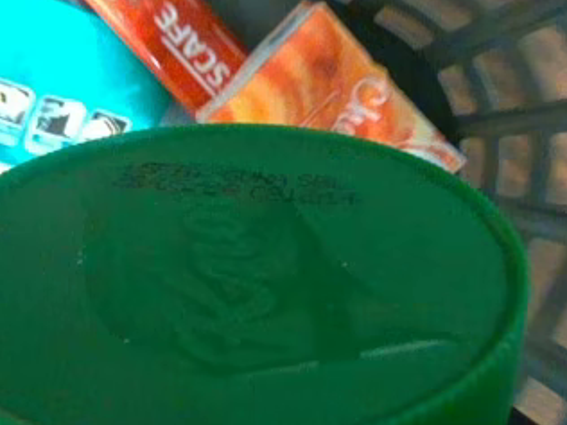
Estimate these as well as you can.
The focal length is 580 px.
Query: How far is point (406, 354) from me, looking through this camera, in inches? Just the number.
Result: 2.9
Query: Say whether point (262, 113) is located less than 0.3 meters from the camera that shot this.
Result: yes
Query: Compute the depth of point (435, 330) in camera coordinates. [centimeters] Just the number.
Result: 7.8
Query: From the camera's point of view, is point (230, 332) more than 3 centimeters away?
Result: yes
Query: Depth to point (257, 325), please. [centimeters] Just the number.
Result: 7.7
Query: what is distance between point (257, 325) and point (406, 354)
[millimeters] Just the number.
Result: 19
